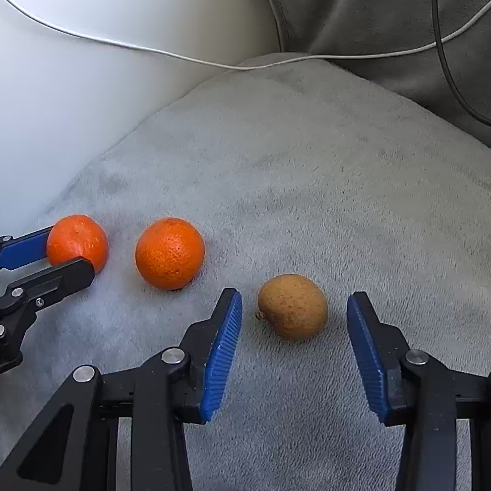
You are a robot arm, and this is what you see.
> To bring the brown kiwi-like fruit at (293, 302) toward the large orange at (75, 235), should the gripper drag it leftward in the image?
yes
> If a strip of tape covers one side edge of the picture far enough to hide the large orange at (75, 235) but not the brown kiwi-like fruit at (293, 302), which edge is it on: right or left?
left
